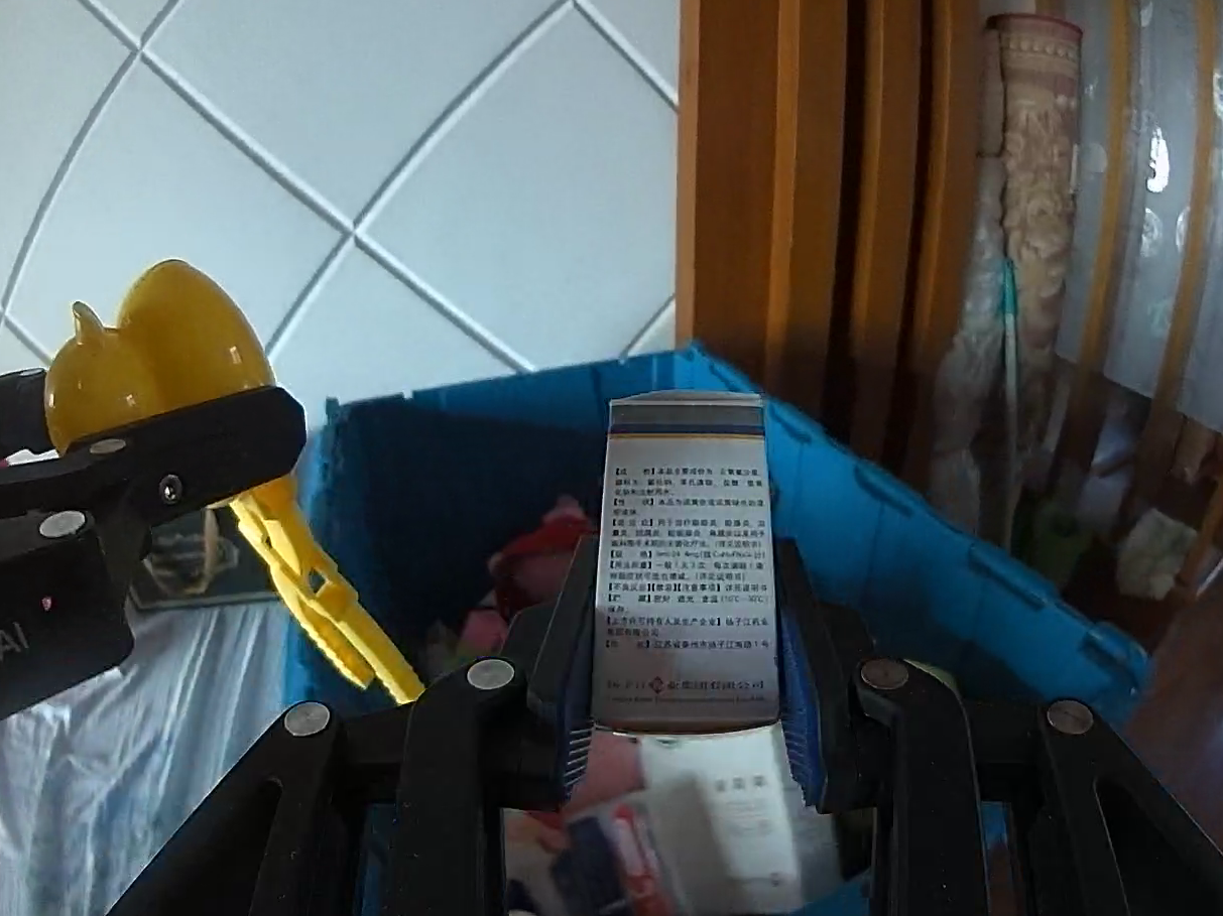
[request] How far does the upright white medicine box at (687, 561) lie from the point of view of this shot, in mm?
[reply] 101 mm
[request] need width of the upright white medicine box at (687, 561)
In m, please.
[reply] 0.029 m
